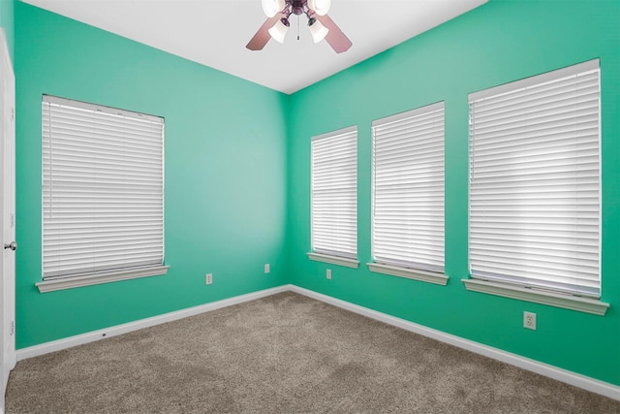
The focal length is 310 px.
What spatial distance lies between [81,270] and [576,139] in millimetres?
4043

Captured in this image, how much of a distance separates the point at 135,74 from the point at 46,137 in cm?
98

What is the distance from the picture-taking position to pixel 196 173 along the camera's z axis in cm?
347

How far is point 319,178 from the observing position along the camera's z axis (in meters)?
4.02

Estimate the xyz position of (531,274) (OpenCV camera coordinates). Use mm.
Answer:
(1647, 504, 2285)

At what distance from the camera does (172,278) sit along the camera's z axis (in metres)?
3.30

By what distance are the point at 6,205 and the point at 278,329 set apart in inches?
92.3

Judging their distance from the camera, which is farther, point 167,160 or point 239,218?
point 239,218

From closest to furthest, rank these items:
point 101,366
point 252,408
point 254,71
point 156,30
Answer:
1. point 252,408
2. point 101,366
3. point 156,30
4. point 254,71

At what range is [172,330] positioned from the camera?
9.93 feet

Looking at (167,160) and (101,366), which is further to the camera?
(167,160)

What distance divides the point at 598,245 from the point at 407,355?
5.02ft

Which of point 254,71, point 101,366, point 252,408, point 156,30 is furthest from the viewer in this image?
point 254,71

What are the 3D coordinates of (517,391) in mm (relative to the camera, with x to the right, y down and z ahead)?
(1369, 1212, 2023)

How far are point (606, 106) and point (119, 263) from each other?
4045 mm

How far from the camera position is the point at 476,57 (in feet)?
8.34

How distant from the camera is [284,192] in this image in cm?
441

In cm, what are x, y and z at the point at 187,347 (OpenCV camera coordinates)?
(-106, 122, 266)

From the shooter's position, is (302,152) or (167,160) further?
(302,152)

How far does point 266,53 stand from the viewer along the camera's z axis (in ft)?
10.6

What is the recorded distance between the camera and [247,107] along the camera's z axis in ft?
12.9

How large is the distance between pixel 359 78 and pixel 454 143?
1374mm

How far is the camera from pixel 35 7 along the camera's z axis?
2.50 metres
